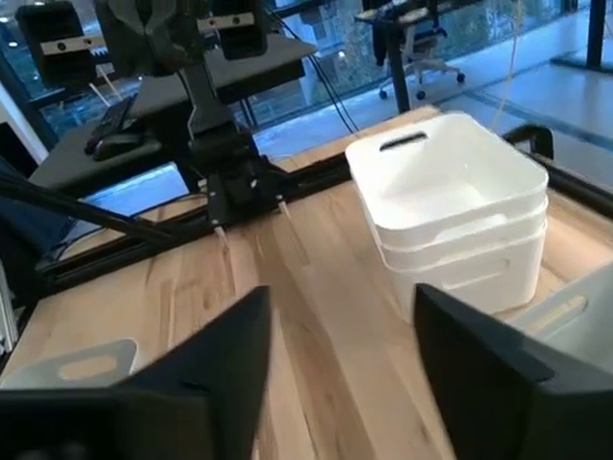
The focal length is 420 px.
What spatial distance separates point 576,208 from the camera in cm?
45.6

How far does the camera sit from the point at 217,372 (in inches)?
2.43

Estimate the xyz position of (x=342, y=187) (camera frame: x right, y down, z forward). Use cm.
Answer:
(5.9, -6.9, 66.9)

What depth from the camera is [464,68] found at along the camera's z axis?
11.735 feet

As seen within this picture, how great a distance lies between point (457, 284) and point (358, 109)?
3260 millimetres

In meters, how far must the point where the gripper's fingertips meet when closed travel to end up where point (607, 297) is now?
0.256

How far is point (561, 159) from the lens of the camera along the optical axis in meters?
2.063

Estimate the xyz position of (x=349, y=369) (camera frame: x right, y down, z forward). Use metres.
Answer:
(0.039, 0.127, 0.375)

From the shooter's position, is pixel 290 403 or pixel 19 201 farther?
pixel 19 201

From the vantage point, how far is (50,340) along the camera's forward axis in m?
0.549

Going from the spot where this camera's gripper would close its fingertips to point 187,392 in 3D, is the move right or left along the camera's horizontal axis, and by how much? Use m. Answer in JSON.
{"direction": "left", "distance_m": 0.027}

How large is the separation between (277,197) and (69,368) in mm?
372

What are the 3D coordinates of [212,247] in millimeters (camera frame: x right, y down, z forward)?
(-142, 26, 628)

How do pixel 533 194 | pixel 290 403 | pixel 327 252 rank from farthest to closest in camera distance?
pixel 327 252 → pixel 290 403 → pixel 533 194

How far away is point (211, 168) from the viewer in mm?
640

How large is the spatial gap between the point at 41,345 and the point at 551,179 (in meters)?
0.687

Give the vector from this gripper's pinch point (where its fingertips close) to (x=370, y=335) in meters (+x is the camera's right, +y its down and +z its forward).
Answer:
(0.052, 0.084, 0.290)

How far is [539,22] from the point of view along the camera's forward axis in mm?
3686

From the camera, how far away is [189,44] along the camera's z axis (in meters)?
0.325

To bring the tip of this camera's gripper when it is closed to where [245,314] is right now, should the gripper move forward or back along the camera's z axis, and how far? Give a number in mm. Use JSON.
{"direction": "back", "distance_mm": 26}

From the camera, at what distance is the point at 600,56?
9.238 ft

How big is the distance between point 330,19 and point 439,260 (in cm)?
336.4

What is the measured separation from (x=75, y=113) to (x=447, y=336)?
3.634 meters

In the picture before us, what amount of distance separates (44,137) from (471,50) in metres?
3.560

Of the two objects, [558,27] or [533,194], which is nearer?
[533,194]

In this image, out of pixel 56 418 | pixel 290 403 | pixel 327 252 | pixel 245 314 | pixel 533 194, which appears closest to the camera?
pixel 56 418

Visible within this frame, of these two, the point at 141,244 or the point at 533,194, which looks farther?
the point at 141,244
